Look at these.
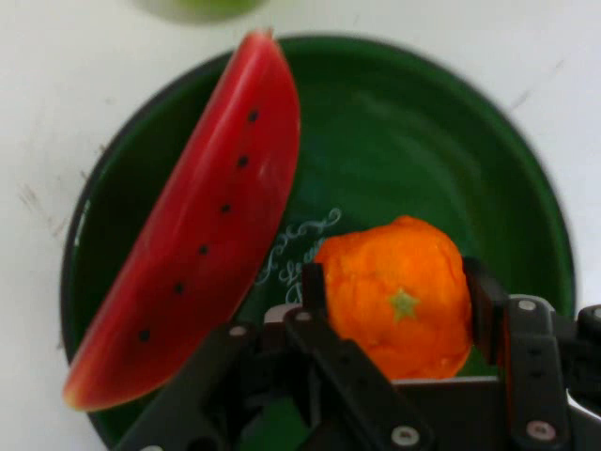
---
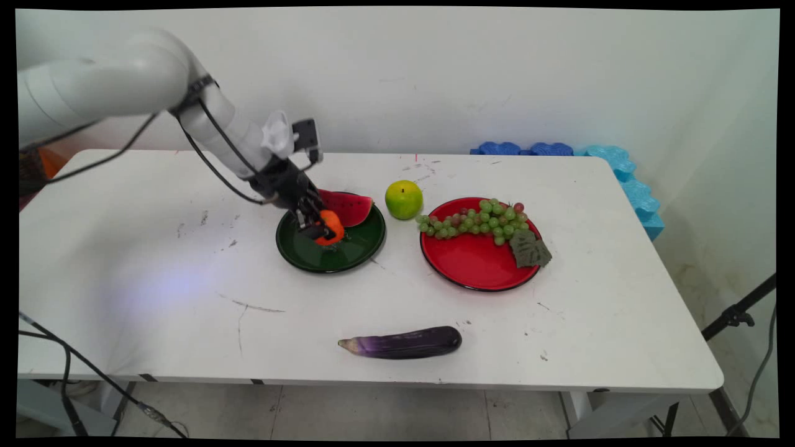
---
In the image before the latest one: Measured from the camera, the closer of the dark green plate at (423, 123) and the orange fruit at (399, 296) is the orange fruit.
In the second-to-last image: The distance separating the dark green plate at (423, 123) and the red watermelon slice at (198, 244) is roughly 11.5 centimeters.
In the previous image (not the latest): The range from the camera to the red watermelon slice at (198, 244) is 21.2 centimeters.
